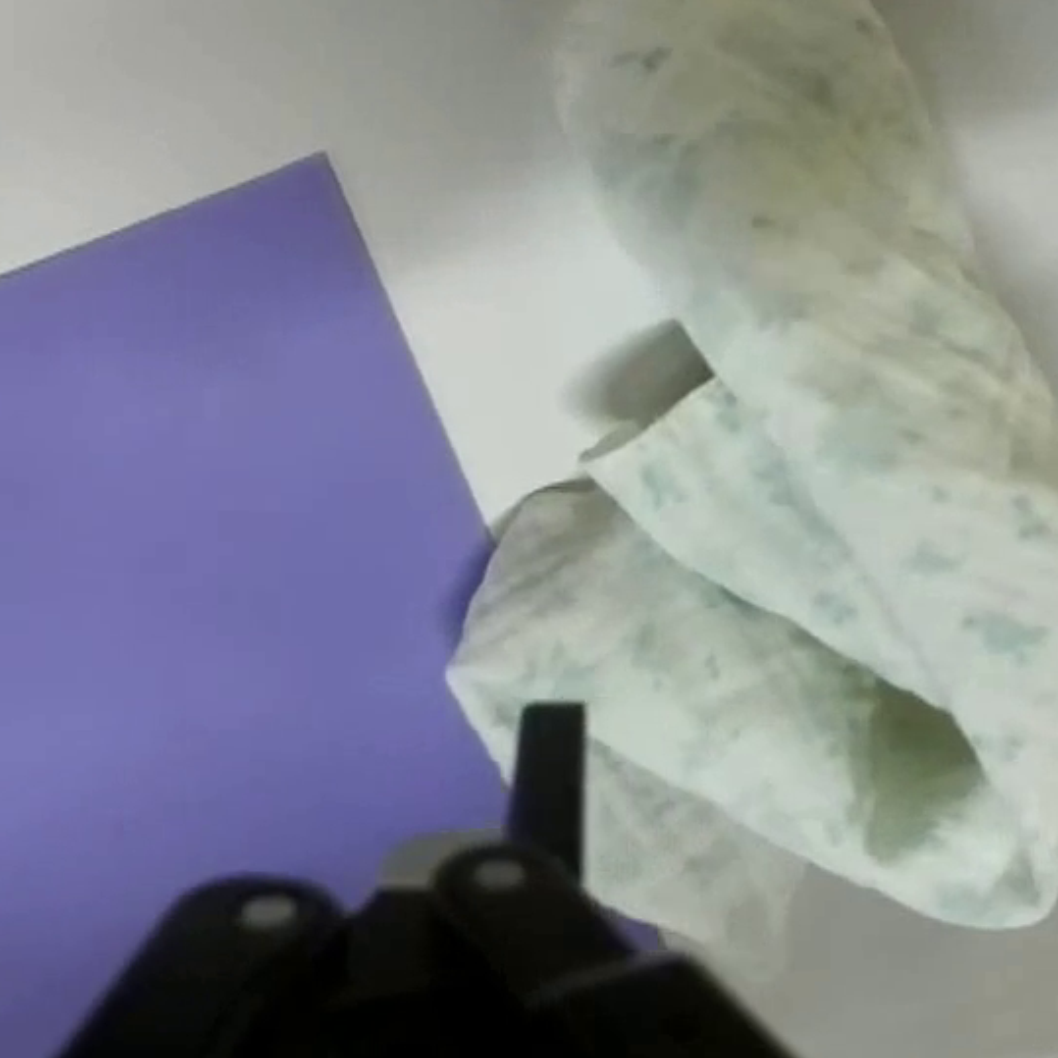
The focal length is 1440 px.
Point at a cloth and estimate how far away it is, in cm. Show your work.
Location: (825, 593)
Edge pixels: (479, 591), (1020, 332)
Size in pixels = √((1020 - 479)² + (591 - 332)²) = 600 px
Real size ≈ 12.8 cm
Depth = focal length × real size / size in pixels = 1440 × 12.8 / 600 = 30.7 cm
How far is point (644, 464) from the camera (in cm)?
30.4
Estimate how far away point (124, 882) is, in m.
0.330
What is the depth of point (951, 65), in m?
0.316
